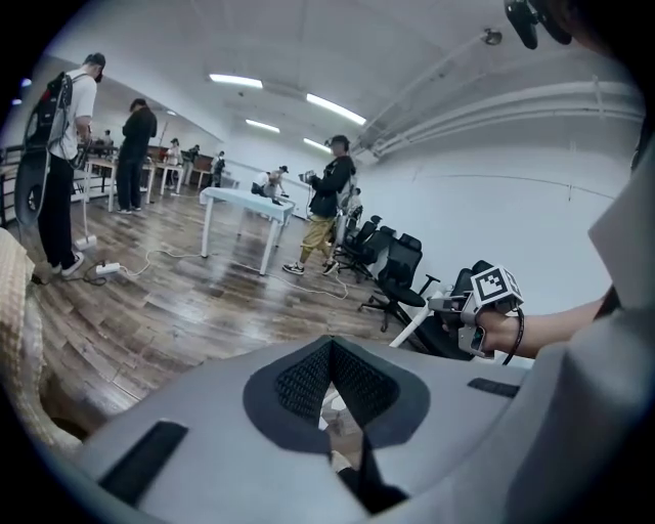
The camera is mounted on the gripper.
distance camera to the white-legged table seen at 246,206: 1.3 m
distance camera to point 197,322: 0.8 m
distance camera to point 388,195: 3.4 m
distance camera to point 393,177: 3.4 m
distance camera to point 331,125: 3.9 m
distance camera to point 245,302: 1.2 m
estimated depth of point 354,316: 1.6 m
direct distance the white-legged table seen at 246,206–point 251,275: 0.7 m
